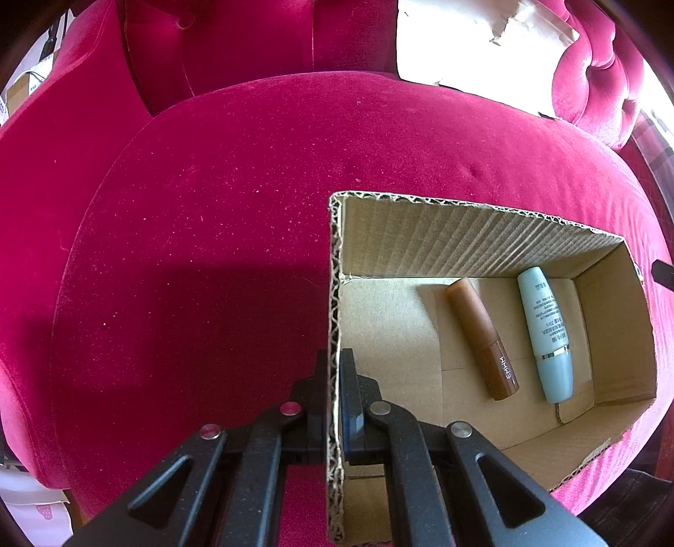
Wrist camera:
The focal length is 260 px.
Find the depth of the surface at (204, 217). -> Approx. 16.8 cm.
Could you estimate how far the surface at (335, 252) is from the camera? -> Approx. 8.3 cm.
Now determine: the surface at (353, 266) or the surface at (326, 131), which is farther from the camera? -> The surface at (326, 131).
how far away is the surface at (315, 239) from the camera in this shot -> Approx. 15.9 cm.
